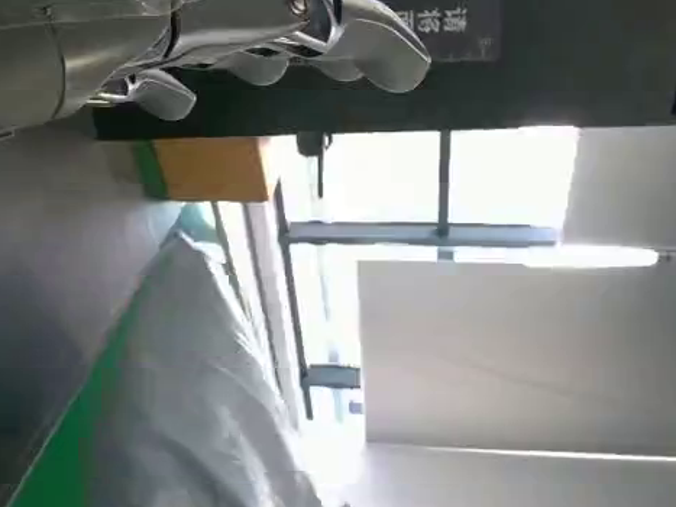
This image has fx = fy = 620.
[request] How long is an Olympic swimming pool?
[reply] 50 metres
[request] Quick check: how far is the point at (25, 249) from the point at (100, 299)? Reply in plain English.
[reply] Straight-line distance, the point at (25, 249) to the point at (100, 299): 0.4 feet.
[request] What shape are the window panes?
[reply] Roughly rectangular
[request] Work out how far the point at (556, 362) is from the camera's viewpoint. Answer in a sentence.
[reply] The depth at the point at (556, 362) is 12.4 feet.
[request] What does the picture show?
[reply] It shows a sideways indoor view with shiny metal gripper fingers, a bright window, pale walls, a brown box and a large white and green shape.
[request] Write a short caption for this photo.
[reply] A tilted view of a bright window with metallic robot fingers at the top edge.
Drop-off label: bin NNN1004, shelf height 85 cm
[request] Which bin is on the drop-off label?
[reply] Bin NNN1004
